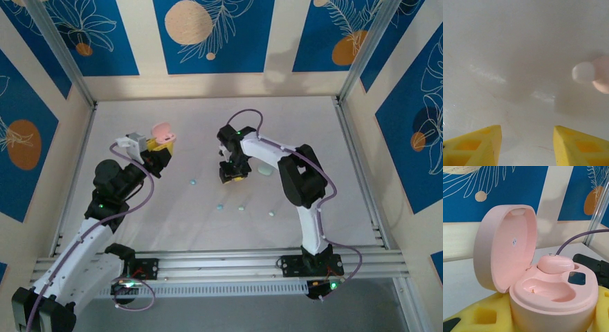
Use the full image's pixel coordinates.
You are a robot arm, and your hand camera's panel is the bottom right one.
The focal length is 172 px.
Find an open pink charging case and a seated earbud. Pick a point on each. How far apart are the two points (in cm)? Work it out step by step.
Open pink charging case: at (506, 248), depth ≈ 8.4 cm
Seated earbud: at (556, 263), depth ≈ 9.2 cm
Difference across the image ≈ 2.6 cm
Depth difference = 9.2 - 8.4 = 0.8 cm
Distance = √(difference across the image² + depth difference²) = √(2.6² + 0.8²) = 2.7 cm
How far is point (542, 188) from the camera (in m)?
0.660
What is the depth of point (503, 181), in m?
0.557
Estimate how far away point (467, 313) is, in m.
0.064
